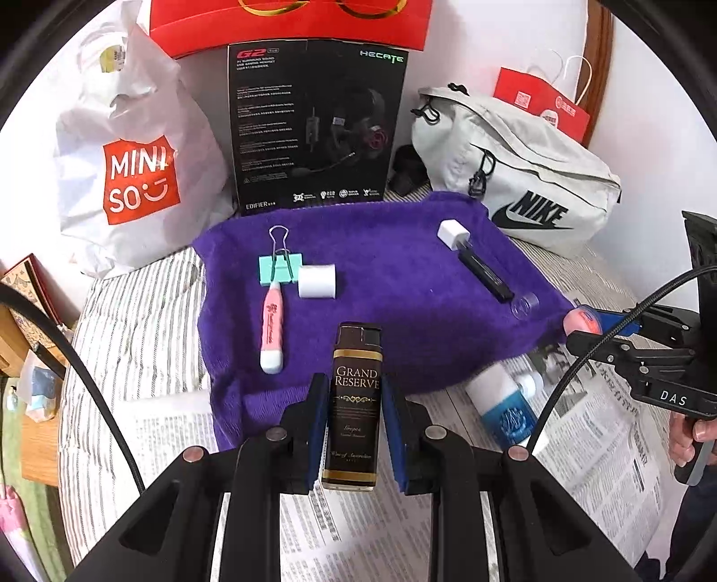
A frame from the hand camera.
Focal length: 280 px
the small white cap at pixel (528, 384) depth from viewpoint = 18.6 cm
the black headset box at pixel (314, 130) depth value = 27.7 cm
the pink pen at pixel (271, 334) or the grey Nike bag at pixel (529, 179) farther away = The grey Nike bag
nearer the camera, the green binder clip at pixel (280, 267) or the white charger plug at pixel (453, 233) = The green binder clip
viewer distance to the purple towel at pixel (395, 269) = 28.4 cm
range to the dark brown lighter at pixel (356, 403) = 11.6 cm
